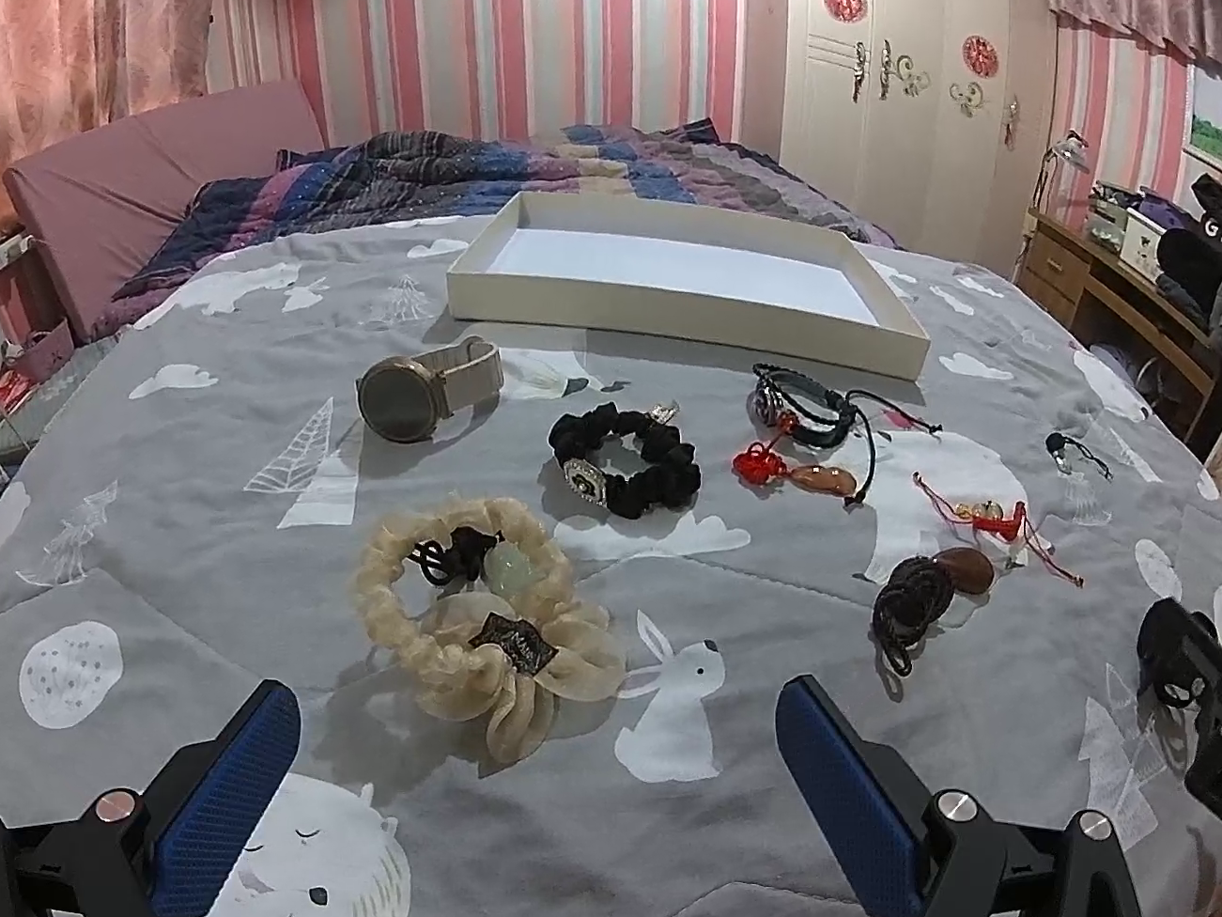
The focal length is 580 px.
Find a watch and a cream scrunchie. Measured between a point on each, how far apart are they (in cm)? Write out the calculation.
Watch: pixel (406, 396), depth ~ 26.6 cm
Cream scrunchie: pixel (464, 680), depth ~ 16.6 cm
Difference across the image ~ 11.4 cm
Depth difference = 26.6 - 16.6 = 10.0 cm
Distance = sqrt(difference across the image**2 + depth difference**2) = sqrt(11.4**2 + 10.0**2) = 15.2 cm
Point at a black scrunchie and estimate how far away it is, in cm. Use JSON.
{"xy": [672, 481], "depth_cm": 23.6}
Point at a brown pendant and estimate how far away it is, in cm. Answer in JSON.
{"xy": [813, 477], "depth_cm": 25.4}
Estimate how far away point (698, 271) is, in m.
0.44
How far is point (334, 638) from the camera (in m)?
0.20
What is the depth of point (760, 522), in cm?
23.7
